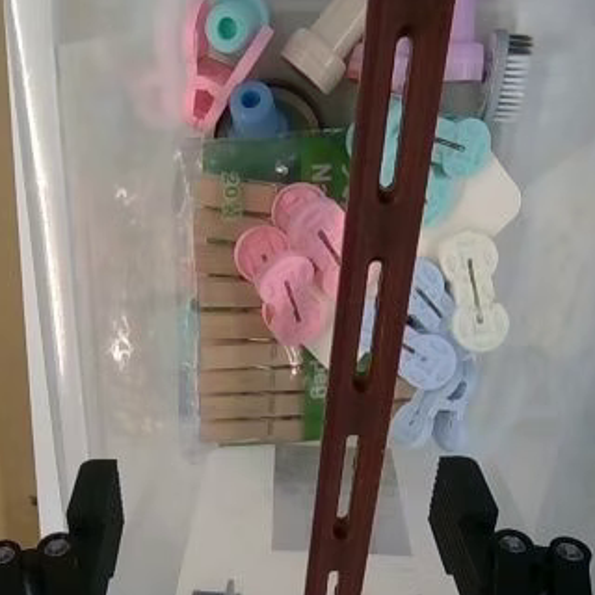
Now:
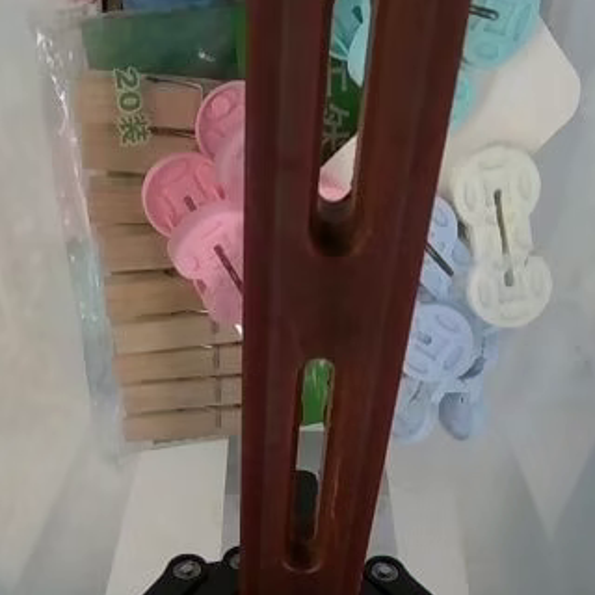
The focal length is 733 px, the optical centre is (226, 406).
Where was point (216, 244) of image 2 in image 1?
[285, 279]
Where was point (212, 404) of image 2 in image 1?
[266, 415]
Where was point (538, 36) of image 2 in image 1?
[491, 163]
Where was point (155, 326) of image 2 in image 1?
[230, 349]
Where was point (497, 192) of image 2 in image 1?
[469, 260]
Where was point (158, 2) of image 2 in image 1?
[253, 134]
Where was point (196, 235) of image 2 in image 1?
[274, 270]
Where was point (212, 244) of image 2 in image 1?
[283, 279]
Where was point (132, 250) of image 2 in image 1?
[220, 292]
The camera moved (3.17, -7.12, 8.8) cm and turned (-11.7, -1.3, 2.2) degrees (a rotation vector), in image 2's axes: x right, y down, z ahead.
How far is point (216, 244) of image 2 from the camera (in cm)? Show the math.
Same point in image 1: (285, 279)
Lens distortion: small
Without the rotation = (285, 279) rotated by (11.7, 1.3, -2.2) degrees = (298, 114)
Disparity in y = 114 - 244 = -130 px
Pixels from centre = 114 - 406 = -292 px
Depth = (focal length * move down - pixels from centre * move ahead) / disparity = (733 * (-7.12) - (-292) * 8.8) / (-130) = (-5218.96 - (-2569.6)) / (-130) = -2649.36 / (-130) = 20.4 cm
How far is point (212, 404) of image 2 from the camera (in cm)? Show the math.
Same point in image 1: (266, 415)
Lens distortion: small
Without the rotation = (266, 415) rotated by (11.7, 1.3, -2.2) degrees = (281, 262)
Disparity in y = 262 - 404 = -142 px
Pixels from centre = 262 - 406 = -144 px
Depth = (focal length * move down - pixels from centre * move ahead) / disparity = (733 * (-7.12) - (-144) * 8.8) / (-142) = (-5218.96 - (-1267.2)) / (-142) = -3951.76 / (-142) = 27.8 cm
